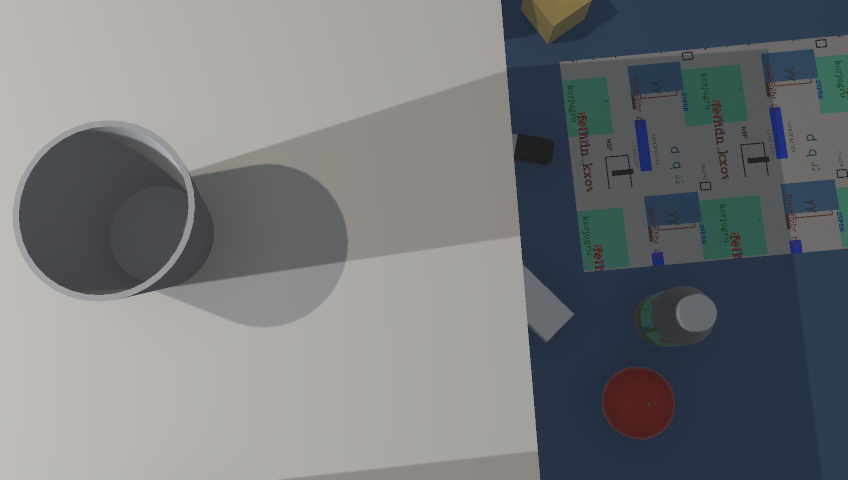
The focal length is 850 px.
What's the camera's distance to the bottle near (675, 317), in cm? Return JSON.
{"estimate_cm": 69.5}
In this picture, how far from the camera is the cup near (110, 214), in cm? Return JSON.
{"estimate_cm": 47.4}
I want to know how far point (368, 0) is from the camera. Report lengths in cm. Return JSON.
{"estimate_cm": 49.7}
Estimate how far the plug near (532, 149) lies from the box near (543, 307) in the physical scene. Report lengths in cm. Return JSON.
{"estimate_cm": 15.1}
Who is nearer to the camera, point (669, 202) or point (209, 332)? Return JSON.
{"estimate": "point (209, 332)"}
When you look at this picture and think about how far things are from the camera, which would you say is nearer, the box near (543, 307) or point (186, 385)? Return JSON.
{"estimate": "point (186, 385)"}
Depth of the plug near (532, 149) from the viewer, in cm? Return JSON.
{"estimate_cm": 81.0}
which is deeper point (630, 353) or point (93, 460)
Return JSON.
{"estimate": "point (630, 353)"}
